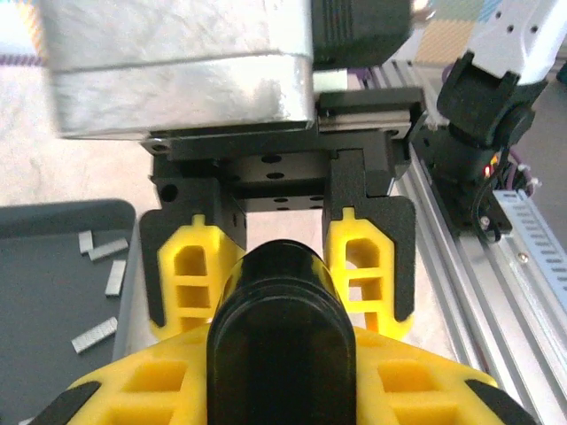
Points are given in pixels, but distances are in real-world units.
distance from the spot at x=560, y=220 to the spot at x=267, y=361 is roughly 487 mm
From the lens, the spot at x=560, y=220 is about 410 mm away.
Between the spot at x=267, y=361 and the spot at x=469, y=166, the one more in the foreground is the spot at x=267, y=361.
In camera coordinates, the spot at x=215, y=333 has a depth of 61 mm.
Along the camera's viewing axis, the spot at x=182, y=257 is 113 mm out.
